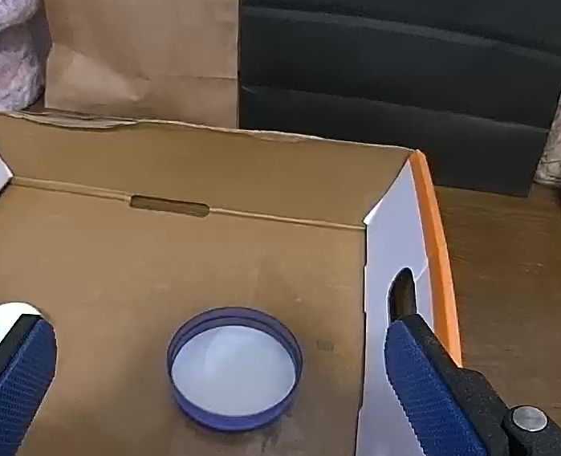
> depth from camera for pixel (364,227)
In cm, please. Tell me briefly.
Relative to the camera, pixel (364,227) sits at a depth of 33.9cm.
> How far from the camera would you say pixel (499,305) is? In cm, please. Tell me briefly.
Pixel (499,305) appears at a camera distance of 29.7cm.
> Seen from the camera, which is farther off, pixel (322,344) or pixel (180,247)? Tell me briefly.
When pixel (322,344) and pixel (180,247) are compared by camera distance, the farther is pixel (180,247).
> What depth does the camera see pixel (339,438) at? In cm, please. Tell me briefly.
Relative to the camera, pixel (339,438) sits at a depth of 22.6cm.
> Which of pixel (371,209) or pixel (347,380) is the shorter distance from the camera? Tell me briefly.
For pixel (371,209) versus pixel (347,380), closer to the camera is pixel (347,380).
